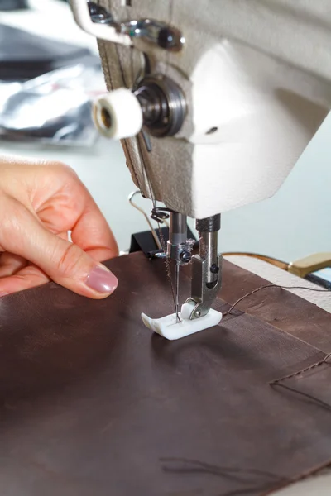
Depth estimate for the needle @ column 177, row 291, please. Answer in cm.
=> 44.3 centimetres
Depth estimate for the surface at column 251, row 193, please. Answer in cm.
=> 41.9 centimetres
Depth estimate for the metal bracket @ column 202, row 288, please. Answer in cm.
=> 43.6 centimetres
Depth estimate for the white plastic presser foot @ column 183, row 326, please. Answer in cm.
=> 44.6 centimetres
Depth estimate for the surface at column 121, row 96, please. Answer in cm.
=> 37.0 centimetres
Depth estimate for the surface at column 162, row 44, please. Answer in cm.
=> 38.5 centimetres
